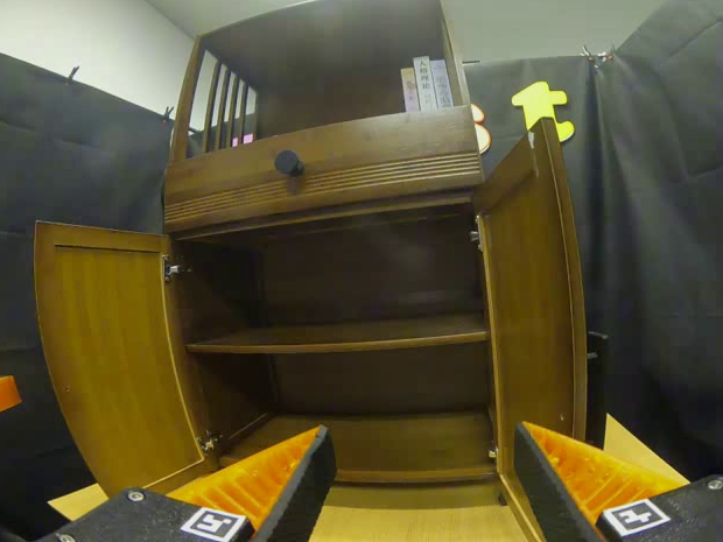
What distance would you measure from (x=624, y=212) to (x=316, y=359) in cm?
102.1

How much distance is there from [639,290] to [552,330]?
0.830 m

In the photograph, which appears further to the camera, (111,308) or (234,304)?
(234,304)

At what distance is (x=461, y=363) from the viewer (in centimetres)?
87.1

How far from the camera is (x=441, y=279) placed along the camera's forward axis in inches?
34.30

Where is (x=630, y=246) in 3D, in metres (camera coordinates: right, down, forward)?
(0.779, -0.079, 0.888)

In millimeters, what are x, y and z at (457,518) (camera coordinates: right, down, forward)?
(141, 482, 494)

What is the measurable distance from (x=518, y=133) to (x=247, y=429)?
4.334 feet

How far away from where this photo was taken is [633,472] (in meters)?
0.076

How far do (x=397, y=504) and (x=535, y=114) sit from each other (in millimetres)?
1386

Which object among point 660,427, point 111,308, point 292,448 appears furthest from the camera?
point 660,427

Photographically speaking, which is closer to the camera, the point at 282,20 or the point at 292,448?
the point at 292,448

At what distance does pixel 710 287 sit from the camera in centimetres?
54.0

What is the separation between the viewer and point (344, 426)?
0.828 m

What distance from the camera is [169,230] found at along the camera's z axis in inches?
24.22

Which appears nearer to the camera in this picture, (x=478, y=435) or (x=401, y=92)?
(x=478, y=435)

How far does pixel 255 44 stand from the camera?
0.753m

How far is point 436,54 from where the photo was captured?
2.591ft

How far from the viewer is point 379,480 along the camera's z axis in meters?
0.547

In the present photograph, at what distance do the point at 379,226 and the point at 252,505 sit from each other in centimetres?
84.7

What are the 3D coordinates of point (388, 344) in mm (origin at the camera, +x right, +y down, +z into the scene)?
(39, 123, 542)

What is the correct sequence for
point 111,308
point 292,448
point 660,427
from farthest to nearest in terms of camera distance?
point 660,427, point 111,308, point 292,448

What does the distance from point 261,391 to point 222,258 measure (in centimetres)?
39.4
